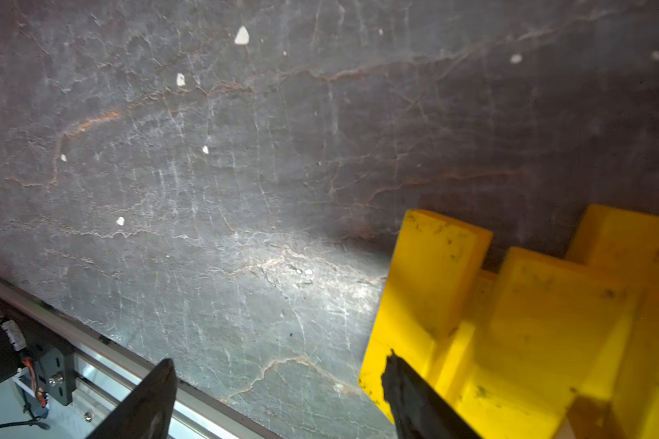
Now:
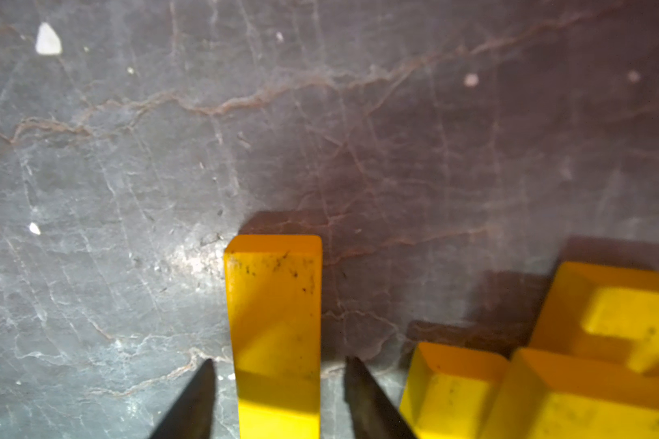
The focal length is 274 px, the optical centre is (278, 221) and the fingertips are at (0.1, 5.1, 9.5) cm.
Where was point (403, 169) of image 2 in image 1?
[457, 121]
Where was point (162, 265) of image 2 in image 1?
[277, 180]
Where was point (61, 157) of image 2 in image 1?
[232, 105]
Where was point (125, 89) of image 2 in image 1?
[279, 64]
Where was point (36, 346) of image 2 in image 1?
[185, 230]
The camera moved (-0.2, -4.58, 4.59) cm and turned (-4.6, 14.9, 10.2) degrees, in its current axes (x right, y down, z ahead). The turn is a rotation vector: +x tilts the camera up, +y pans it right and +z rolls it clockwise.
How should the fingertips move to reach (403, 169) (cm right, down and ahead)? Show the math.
In image 1: (457, 121)
Lens distortion: small, but non-square pixels can throw off triangulation
Depth ≈ 8.3 cm
Right of the camera = (x - centre x) · depth / focal length = (403 - 278) · 8.3 / 274 = 3.8 cm
Down from the camera = (y - centre y) · depth / focal length = (169 - 221) · 8.3 / 274 = -1.6 cm
Offset = (right, down, depth) - fingertips = (3.8, -1.6, 8.3) - (0.1, 5.1, 9.5) = (3.7, -6.7, -1.2) cm
If I closed now, would that point be between the fingertips? no
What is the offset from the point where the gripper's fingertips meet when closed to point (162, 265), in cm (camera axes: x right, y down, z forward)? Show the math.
In image 1: (277, 180)
Lens distortion: small, but non-square pixels can throw off triangulation
Depth ≈ 10.2 cm
Right of the camera = (x - centre x) · depth / focal length = (162 - 278) · 10.2 / 274 = -4.3 cm
Down from the camera = (y - centre y) · depth / focal length = (265 - 221) · 10.2 / 274 = 1.6 cm
Offset = (right, down, depth) - fingertips = (-4.3, 1.6, 10.2) - (0.1, 5.1, 9.5) = (-4.4, -3.5, 0.7) cm
If I closed now, would that point be between the fingertips? no
